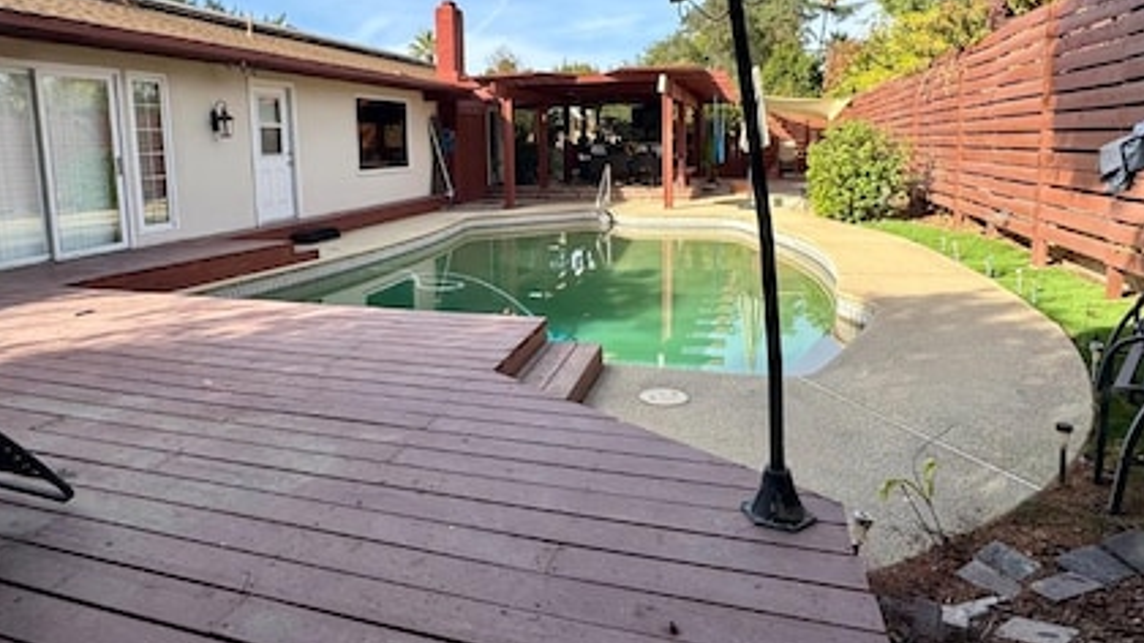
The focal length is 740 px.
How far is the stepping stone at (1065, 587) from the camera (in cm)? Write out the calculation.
Edge pixels: (1035, 594), (1096, 580)
Actual size ~ 18.7 cm
Size in the image = sqrt((1096 - 1035)**2 + (594 - 580)**2) = 63 px
Depth = focal length * actual size / size in the image = 740 * 18.7 / 63 = 219.7 cm
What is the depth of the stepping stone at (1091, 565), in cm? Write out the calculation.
Edge pixels: (1065, 552), (1128, 577)
Actual size ~ 21.5 cm
Size in the image = sqrt((1128 - 1065)**2 + (577 - 552)**2) = 68 px
Depth = focal length * actual size / size in the image = 740 * 21.5 / 68 = 234.0 cm
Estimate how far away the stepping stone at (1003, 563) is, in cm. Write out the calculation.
Edge pixels: (982, 547), (1035, 575)
Actual size ~ 20.2 cm
Size in the image = sqrt((1035 - 982)**2 + (575 - 547)**2) = 60 px
Depth = focal length * actual size / size in the image = 740 * 20.2 / 60 = 249.1 cm
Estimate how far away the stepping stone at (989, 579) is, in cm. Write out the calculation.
Edge pixels: (963, 565), (1016, 596)
Actual size ~ 19.7 cm
Size in the image = sqrt((1016 - 963)**2 + (596 - 565)**2) = 61 px
Depth = focal length * actual size / size in the image = 740 * 19.7 / 61 = 239.0 cm
